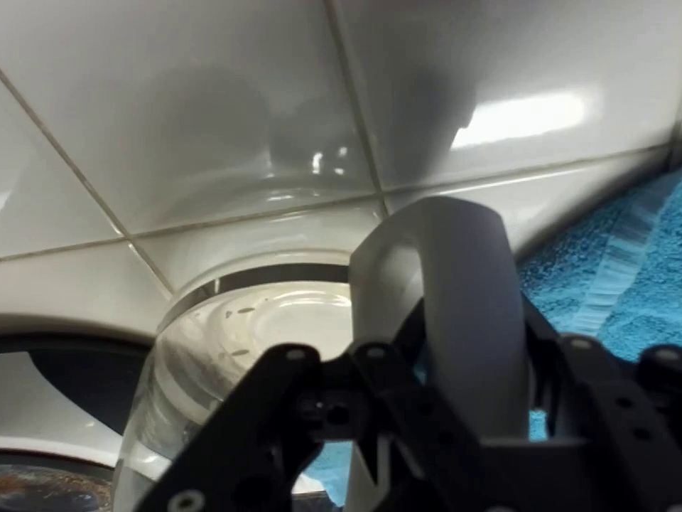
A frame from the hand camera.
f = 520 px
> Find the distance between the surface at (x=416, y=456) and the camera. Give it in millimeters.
85 mm
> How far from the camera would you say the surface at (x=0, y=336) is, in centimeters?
29.1 cm
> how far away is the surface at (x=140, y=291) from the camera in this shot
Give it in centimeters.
26.0 cm
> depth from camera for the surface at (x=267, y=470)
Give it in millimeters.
88 mm
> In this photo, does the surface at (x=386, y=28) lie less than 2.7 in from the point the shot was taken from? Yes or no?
no
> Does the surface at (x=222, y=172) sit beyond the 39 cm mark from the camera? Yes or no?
no
